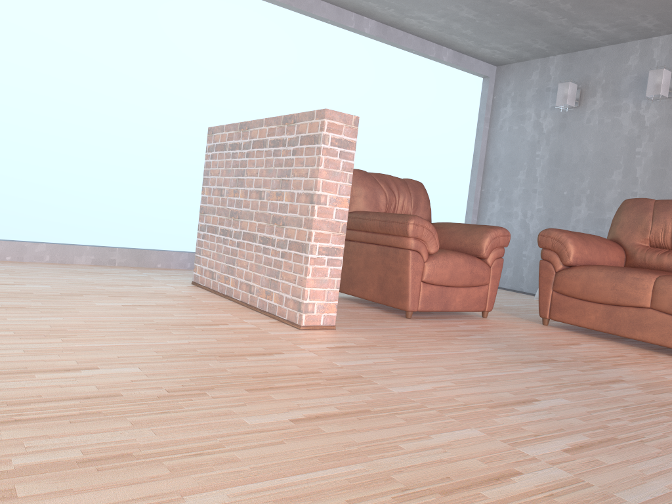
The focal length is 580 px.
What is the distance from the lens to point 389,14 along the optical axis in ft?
17.6

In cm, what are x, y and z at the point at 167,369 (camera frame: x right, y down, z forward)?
(-55, 38, 189)

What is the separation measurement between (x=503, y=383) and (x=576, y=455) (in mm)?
672

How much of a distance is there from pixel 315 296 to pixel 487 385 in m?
0.98

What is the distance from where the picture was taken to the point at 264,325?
2805 mm

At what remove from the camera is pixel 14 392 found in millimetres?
1517

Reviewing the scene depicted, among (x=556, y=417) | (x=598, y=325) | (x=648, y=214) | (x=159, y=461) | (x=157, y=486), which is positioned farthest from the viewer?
(x=648, y=214)

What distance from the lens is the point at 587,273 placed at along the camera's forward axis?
3.64 meters

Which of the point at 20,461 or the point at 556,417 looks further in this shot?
the point at 556,417

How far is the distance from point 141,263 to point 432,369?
296cm

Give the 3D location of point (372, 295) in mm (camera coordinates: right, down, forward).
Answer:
(234, 281, 3742)

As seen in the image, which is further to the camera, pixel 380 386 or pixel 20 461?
pixel 380 386

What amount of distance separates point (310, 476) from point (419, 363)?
121 cm

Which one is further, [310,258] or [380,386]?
[310,258]

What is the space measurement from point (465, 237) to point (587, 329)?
1.04 m

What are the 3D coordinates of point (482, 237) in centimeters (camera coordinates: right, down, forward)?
(97, -9, 383)

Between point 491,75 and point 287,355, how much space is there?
5.29m

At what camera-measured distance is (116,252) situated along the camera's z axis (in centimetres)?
442

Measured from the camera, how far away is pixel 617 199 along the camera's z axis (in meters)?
5.34

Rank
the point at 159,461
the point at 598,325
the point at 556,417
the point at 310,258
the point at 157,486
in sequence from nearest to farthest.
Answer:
the point at 157,486 < the point at 159,461 < the point at 556,417 < the point at 310,258 < the point at 598,325

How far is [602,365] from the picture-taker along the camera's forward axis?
9.13 ft

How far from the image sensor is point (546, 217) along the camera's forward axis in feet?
19.5

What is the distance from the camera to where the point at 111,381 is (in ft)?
5.57
